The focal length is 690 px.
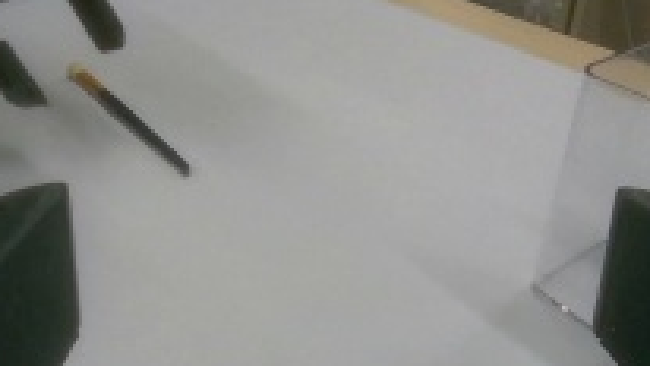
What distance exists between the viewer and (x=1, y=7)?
550 millimetres

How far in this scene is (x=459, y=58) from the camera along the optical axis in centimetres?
48.1

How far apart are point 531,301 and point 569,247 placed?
30mm

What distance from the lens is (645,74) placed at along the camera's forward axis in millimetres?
267

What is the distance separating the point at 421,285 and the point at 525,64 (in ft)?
0.779

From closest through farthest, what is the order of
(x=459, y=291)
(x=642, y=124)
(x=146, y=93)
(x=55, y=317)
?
(x=55, y=317) < (x=642, y=124) < (x=459, y=291) < (x=146, y=93)

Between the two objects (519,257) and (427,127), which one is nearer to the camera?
(519,257)

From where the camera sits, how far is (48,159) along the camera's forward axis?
36.9 centimetres

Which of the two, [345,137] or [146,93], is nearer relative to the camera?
[345,137]

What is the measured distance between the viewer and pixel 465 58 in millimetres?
481

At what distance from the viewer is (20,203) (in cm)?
8.6

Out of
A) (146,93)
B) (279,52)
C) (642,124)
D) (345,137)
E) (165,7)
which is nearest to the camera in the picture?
(642,124)

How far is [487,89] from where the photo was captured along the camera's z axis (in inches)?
17.50

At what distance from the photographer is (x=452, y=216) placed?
13.30 inches

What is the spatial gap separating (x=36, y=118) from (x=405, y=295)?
0.252 metres

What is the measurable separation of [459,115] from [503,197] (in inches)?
3.26

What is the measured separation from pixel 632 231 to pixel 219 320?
0.207 meters

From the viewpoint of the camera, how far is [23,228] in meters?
0.080

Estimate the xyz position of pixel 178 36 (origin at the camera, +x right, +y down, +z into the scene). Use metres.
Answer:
(-0.111, -0.110, 0.507)

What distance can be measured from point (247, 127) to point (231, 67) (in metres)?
0.080

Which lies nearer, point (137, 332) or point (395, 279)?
point (137, 332)

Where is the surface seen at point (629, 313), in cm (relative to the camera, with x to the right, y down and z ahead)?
(4.0, 1.7, 9.5)

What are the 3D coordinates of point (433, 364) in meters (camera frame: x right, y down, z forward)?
(0.040, 0.068, 0.263)
